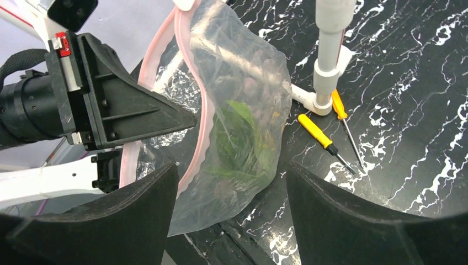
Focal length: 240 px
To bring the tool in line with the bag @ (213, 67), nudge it left.
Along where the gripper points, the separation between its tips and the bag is 9 cm.
